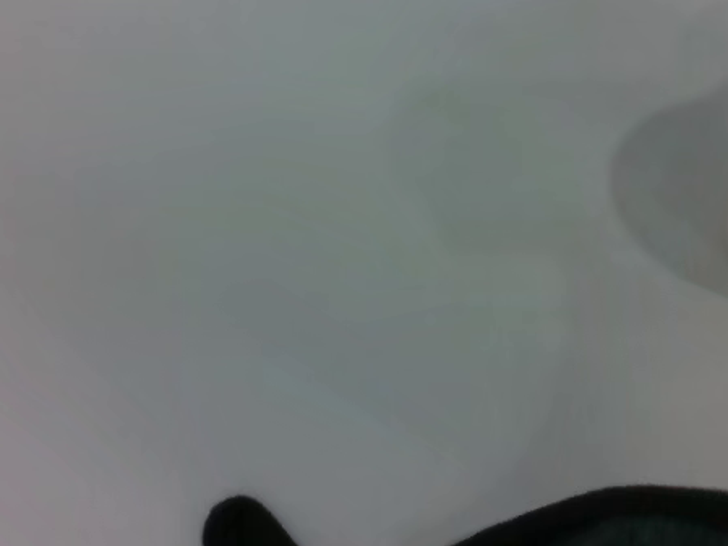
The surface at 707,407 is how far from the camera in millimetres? Roughly 257 mm
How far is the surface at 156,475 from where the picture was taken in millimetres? Roughly 247 mm
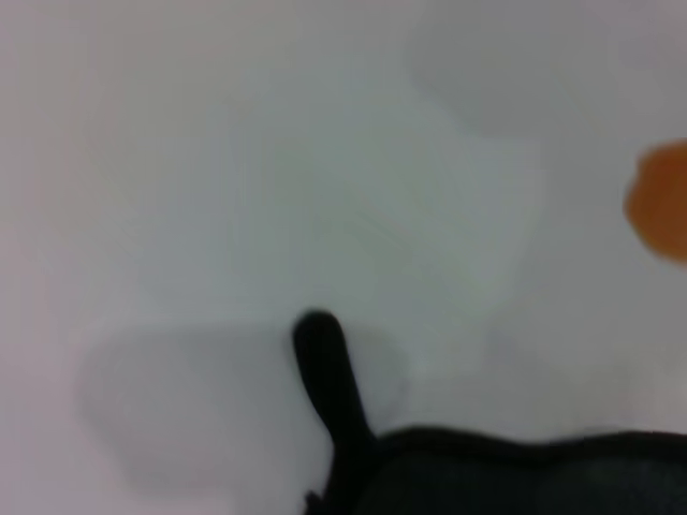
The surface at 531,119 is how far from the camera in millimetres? Roughly 255 mm
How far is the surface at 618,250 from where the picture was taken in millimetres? Roughly 238 mm
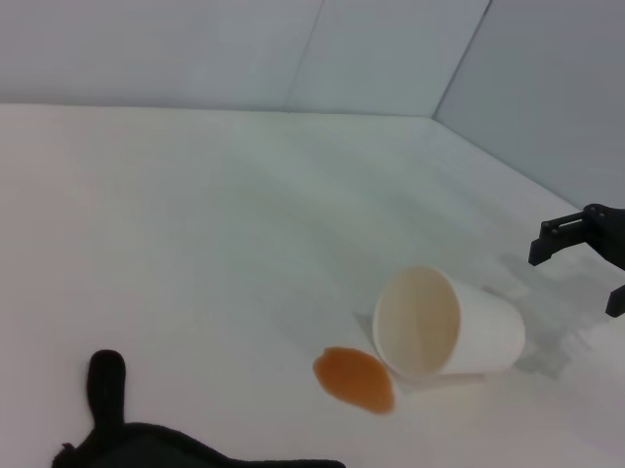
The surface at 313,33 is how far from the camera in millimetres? Roughly 697 mm
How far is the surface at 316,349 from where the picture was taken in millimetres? Roughly 369 mm
